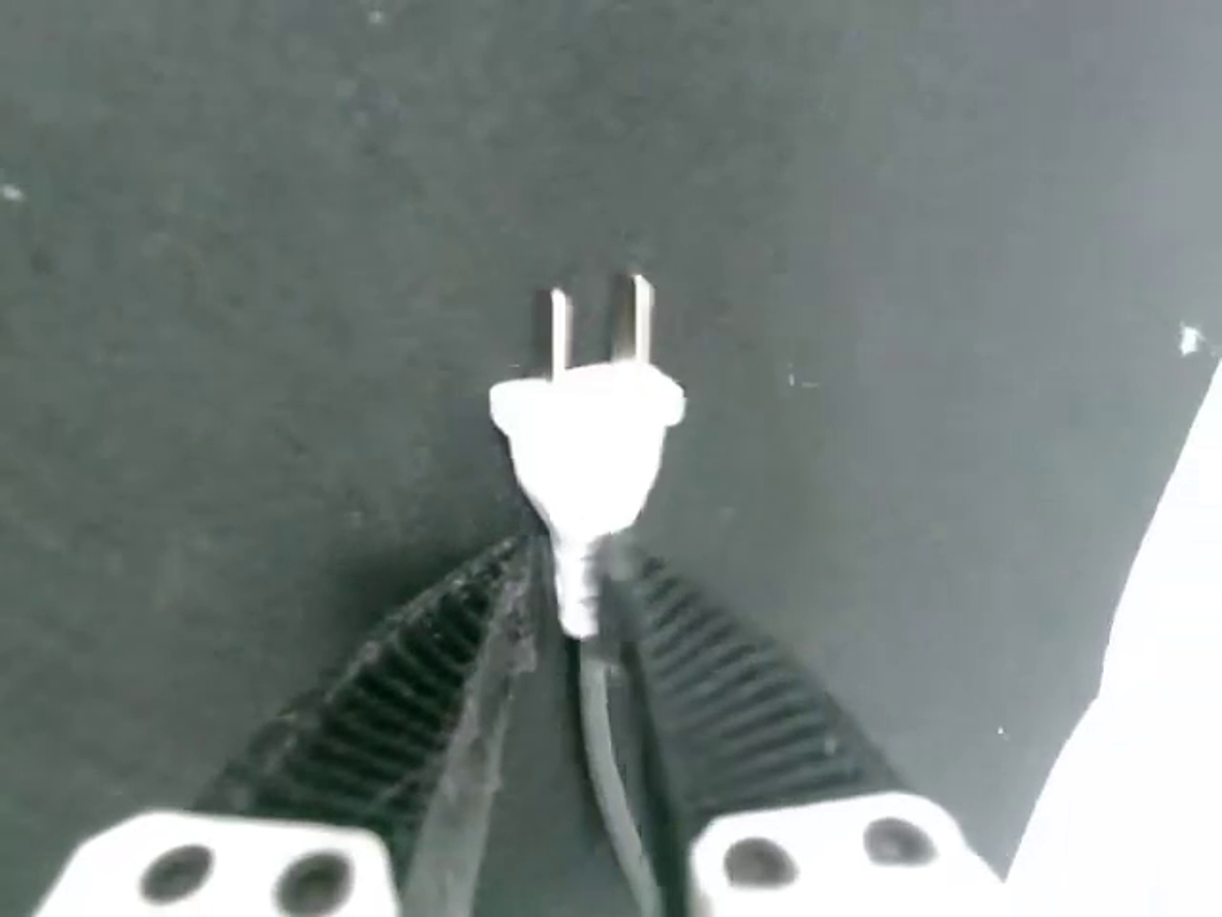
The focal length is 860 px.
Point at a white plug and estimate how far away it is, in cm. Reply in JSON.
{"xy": [583, 428], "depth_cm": 11.9}
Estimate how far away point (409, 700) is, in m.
0.092
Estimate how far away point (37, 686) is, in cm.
9.0
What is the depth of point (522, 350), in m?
0.117
